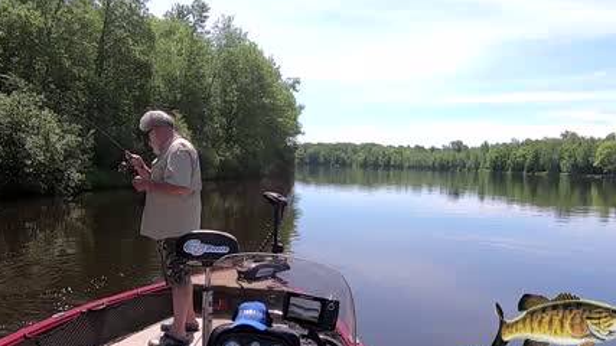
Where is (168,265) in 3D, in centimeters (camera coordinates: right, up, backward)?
(-111, -74, -480)

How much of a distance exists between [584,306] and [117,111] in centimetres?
3281

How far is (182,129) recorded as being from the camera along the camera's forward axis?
1528 inches

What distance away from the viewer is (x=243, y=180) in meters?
53.3

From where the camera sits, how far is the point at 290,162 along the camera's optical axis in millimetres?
78019

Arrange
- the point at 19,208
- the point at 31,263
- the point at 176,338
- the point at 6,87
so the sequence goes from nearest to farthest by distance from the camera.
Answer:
the point at 176,338 → the point at 31,263 → the point at 19,208 → the point at 6,87

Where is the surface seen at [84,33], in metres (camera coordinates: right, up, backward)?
(-12.32, 7.66, -33.63)

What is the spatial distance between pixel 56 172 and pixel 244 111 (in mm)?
26665

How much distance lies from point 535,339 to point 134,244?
11.9 metres

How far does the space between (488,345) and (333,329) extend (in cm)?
702

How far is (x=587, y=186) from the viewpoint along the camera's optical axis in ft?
241

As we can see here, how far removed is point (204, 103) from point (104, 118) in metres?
12.7

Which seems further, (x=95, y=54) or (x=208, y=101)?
(x=208, y=101)

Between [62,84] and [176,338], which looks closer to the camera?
[176,338]

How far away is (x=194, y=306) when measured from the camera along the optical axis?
5.96m

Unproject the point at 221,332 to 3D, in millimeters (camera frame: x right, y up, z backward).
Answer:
(-365, -671, -2555)

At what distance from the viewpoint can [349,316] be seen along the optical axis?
135 inches

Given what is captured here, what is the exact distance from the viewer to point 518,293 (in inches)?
519

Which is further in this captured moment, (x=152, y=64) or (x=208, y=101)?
(x=208, y=101)

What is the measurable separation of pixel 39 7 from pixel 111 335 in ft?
104

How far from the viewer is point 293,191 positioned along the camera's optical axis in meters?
46.6

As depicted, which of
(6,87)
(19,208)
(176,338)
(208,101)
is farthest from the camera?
(208,101)

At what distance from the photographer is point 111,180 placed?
34.7m
